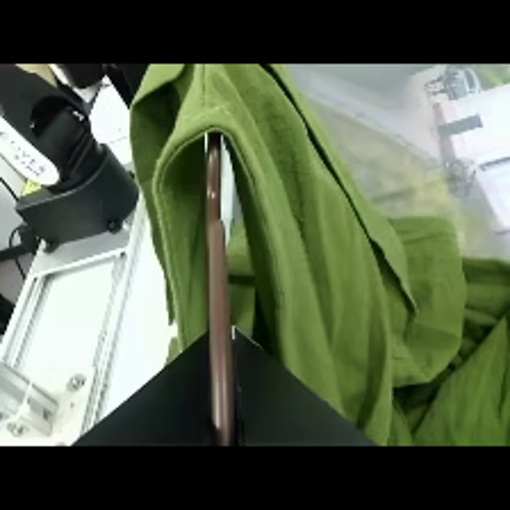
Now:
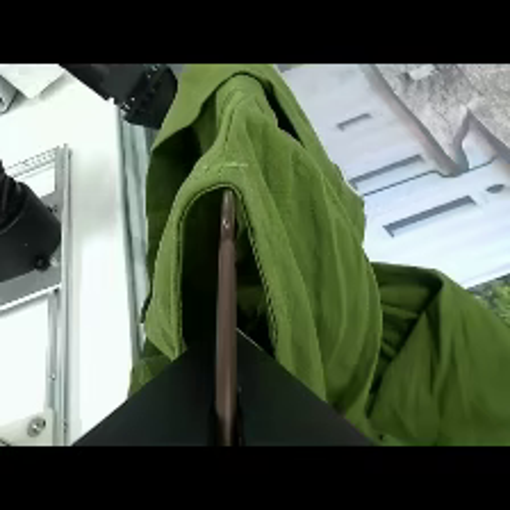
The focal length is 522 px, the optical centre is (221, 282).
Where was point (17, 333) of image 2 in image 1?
[80, 291]
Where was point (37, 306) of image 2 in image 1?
[103, 266]
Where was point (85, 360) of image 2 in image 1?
[134, 325]
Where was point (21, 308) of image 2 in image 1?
[88, 267]
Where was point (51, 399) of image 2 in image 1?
[97, 358]
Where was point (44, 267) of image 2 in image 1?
[115, 230]
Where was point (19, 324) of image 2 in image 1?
[84, 282]
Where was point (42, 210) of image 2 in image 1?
[119, 173]
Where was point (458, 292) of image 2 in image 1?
out of view
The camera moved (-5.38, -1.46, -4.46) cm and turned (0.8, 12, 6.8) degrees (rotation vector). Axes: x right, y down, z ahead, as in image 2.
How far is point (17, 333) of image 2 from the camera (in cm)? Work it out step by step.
Same point in image 1: (80, 291)
Lens distortion: small
With the camera's turn undone = (80, 291) rotated by (-0.8, -12, -6.8) degrees = (-43, 324)
Parallax in x = -43 - 17 = -60 px
Pixels from centre = -43 - 221 = -264 px
Depth = (focal length × move right - pixels from centre × move ahead) / parallax = (522 × (-5.38) - (-264) × (-4.46)) / (-60) = (-2808.36 - 1177.44) / (-60) = -3985.8 / (-60) = 66.4 cm
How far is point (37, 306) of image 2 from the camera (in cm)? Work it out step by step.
Same point in image 1: (103, 266)
Lens distortion: small
With the camera's turn undone = (103, 266) rotated by (-0.8, -12, -6.8) degrees = (-20, 294)
Parallax in x = -20 - 37 = -57 px
Pixels from centre = -20 - 221 = -241 px
Depth = (focal length × move right - pixels from centre × move ahead) / parallax = (522 × (-5.38) - (-241) × (-4.46)) / (-57) = (-2808.36 - 1074.86) / (-57) = -3883.22 / (-57) = 68.1 cm
